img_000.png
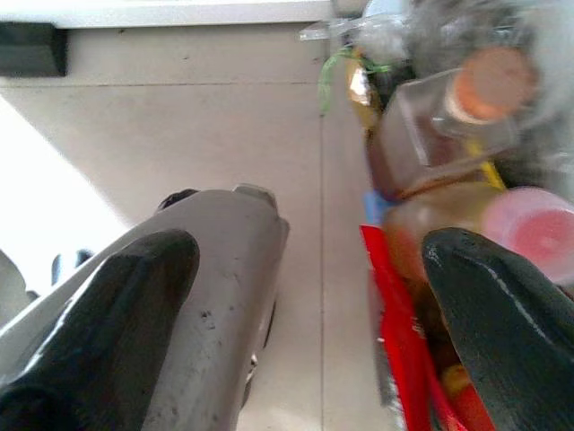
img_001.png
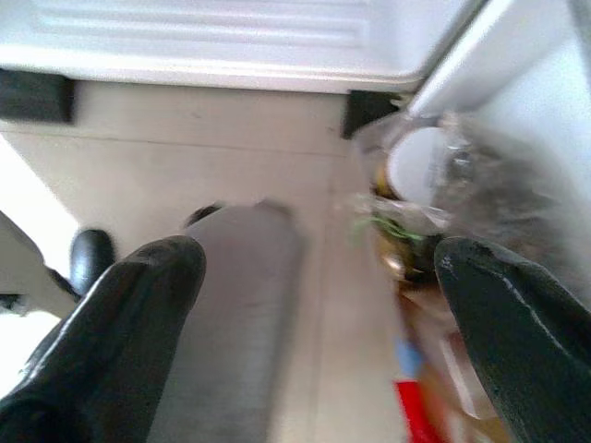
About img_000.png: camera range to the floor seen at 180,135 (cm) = 56.3
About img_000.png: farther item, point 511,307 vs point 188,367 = point 188,367
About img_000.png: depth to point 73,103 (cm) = 58.1
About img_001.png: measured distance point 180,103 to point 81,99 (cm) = 16.3
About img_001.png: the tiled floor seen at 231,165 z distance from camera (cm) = 58.1
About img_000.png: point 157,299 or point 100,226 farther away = point 100,226
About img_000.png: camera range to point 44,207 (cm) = 59.4
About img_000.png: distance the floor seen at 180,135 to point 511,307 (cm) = 55.5
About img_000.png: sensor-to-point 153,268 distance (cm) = 7.6
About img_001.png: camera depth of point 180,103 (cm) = 57.6
